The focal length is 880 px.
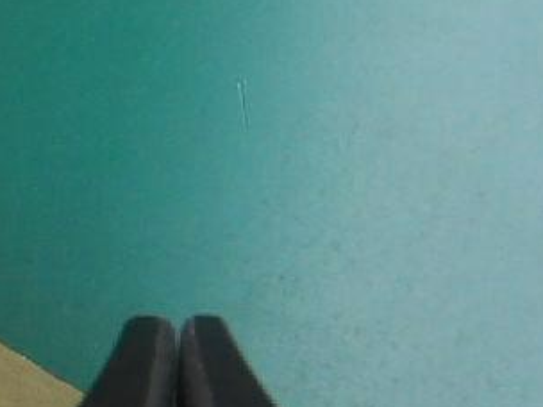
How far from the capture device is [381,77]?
14.52 inches

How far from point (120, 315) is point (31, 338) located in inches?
1.51

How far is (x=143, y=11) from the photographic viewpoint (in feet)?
1.325

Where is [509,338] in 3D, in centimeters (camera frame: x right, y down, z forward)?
(8.1, 4.6, 32.3)

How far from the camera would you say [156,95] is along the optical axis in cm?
38.5

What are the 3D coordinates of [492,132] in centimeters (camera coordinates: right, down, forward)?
(8.4, -2.8, 35.2)

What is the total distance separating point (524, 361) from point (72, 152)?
0.651ft

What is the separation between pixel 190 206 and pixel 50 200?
2.48 inches

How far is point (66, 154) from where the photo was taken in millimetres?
382

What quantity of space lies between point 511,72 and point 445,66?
25 mm

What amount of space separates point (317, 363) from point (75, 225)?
116 mm

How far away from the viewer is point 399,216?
34.6cm

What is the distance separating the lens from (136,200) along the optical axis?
1.207ft

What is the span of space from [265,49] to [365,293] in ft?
0.384

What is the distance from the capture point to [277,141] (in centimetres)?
36.6

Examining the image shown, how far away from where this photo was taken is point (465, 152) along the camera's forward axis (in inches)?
13.80

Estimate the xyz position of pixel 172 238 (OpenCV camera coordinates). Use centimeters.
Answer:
(-4.0, 1.4, 35.9)

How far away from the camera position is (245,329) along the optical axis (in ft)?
1.116
